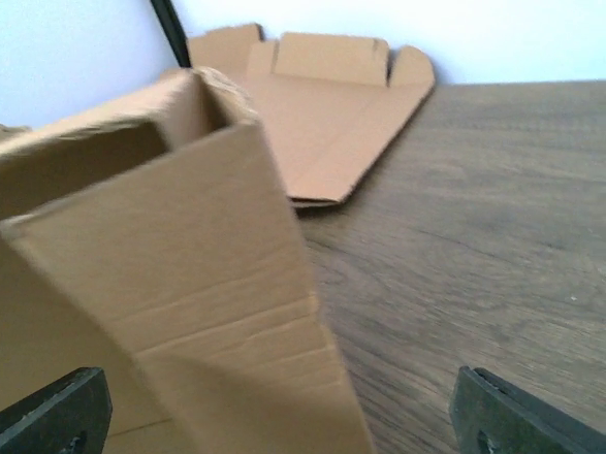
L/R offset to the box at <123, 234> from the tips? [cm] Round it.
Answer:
Best guess: 4 centimeters to the left.
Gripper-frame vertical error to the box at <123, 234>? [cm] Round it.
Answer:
You'd move 4 centimeters up.
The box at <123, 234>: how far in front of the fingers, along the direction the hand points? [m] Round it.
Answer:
I'd say 0.01 meters.
